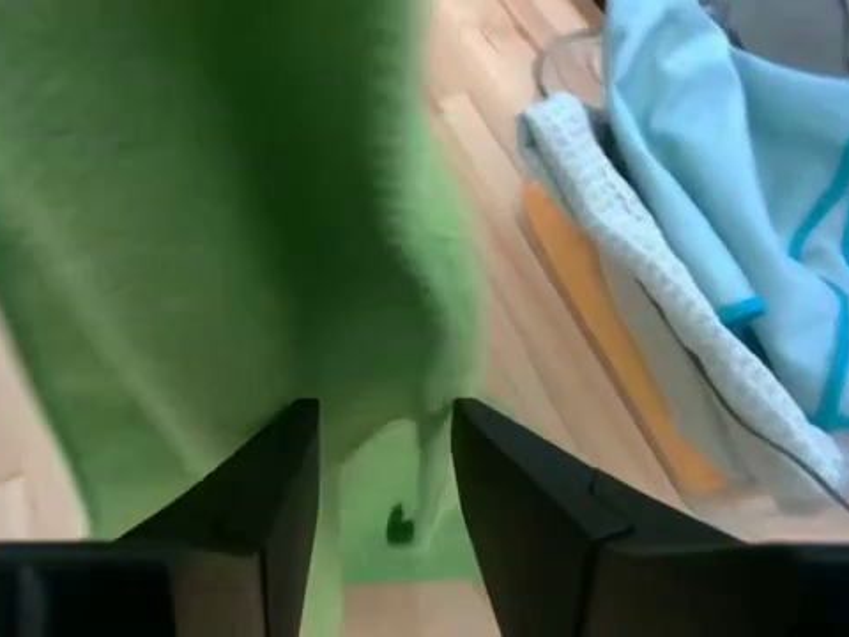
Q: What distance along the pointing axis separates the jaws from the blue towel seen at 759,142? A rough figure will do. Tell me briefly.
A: Close to 0.21 m.
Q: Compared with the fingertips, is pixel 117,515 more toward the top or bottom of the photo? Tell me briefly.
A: Pixel 117,515 is nearer the bottom of the photo than the fingertips.
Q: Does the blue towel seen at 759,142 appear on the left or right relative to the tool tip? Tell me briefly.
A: The blue towel seen at 759,142? right.
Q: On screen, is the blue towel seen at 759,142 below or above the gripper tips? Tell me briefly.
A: The blue towel seen at 759,142 appears above the gripper tips in the photo.
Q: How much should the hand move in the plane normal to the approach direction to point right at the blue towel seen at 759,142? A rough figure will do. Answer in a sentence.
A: It's 0.20 m right and 0.04 m up in the gripper's frame.
